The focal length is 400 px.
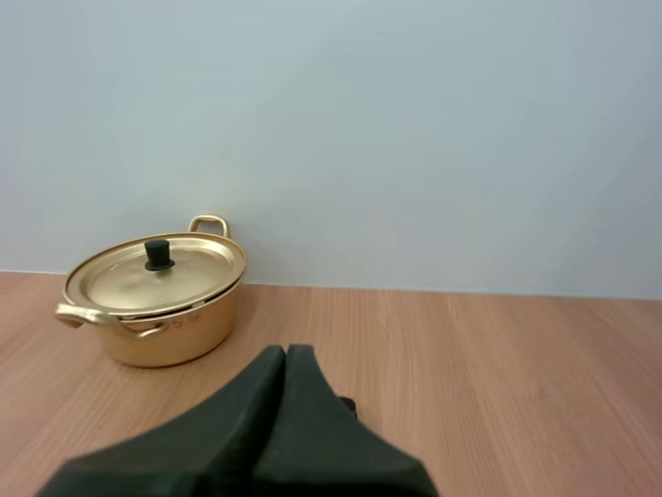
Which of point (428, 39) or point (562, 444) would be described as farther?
point (428, 39)

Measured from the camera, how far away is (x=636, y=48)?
369 mm

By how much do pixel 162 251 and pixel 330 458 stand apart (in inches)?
14.45

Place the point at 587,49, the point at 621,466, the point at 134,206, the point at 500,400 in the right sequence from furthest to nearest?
the point at 134,206 → the point at 587,49 → the point at 500,400 → the point at 621,466

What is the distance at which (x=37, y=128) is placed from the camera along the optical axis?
450 millimetres

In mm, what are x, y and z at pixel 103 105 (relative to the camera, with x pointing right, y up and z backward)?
(-249, 160, -431)

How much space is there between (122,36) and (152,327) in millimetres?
294

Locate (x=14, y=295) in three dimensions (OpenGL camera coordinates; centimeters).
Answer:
(-38.9, -5.2, -48.5)

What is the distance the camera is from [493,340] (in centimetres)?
41.2

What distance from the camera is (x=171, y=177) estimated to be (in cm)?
46.4

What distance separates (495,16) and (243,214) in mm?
330

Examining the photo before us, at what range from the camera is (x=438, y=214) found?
18.07 inches

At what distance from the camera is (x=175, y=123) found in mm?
435

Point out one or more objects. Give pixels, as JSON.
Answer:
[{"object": "car", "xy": [347, 406]}]

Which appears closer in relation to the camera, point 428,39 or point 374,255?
point 428,39

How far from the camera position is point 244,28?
387 mm

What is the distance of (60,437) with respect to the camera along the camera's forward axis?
0.303 m

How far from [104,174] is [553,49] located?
0.497m
